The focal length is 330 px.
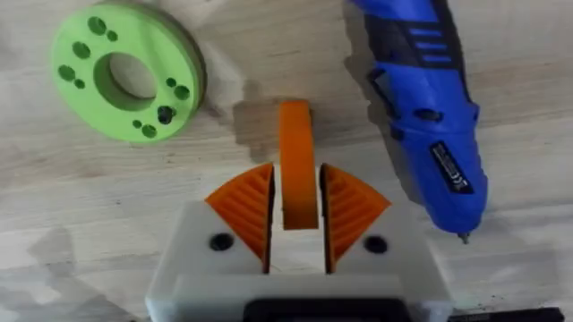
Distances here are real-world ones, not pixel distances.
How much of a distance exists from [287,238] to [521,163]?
20.5 cm

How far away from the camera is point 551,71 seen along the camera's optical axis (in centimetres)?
22.3

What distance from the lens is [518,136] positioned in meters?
0.249

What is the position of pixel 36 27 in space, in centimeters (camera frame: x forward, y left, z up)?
(20.4, 15.8, 8.0)

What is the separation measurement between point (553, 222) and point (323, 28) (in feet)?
0.905

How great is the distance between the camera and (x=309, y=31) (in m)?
0.207

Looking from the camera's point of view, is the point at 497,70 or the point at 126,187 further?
the point at 126,187

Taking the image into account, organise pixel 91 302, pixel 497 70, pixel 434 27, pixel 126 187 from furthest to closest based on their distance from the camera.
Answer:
1. pixel 91 302
2. pixel 126 187
3. pixel 497 70
4. pixel 434 27

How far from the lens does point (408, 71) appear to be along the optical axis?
0.608ft

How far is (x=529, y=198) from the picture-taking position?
282mm

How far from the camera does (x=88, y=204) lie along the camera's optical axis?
0.279m

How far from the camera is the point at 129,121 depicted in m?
0.216

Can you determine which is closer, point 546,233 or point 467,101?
point 467,101

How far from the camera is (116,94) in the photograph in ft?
0.714

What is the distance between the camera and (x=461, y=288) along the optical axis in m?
0.347

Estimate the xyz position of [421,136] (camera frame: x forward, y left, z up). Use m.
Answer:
(0.204, -0.081, 0.012)

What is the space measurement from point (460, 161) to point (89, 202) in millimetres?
291

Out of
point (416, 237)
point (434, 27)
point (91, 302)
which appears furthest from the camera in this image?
point (91, 302)

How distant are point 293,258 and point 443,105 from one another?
20.0 cm

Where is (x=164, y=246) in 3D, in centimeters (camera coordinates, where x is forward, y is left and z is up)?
(30.8, 11.9, -8.5)

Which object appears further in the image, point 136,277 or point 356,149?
point 136,277

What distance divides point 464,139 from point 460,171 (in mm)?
22

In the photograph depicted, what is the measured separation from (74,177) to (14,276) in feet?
0.521
